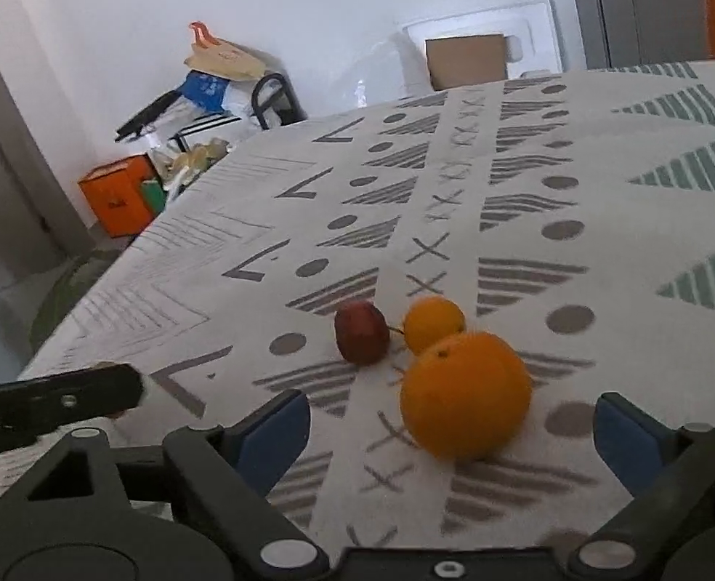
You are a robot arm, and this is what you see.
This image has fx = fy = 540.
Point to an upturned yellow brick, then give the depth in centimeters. I can't see the upturned yellow brick here.
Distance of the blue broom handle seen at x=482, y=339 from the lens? I don't see the blue broom handle anywhere in the frame.
